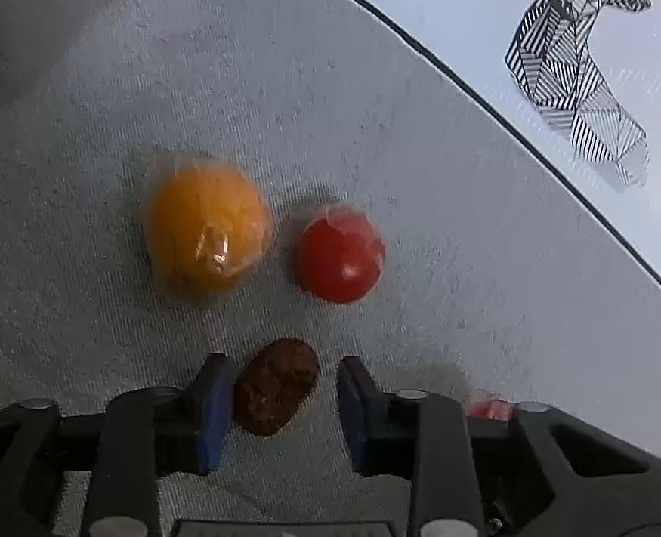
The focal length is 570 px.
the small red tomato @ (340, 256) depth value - 182 mm
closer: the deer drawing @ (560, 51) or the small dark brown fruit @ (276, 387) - The small dark brown fruit
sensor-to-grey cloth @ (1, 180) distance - 156 mm
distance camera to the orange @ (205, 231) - 152 mm
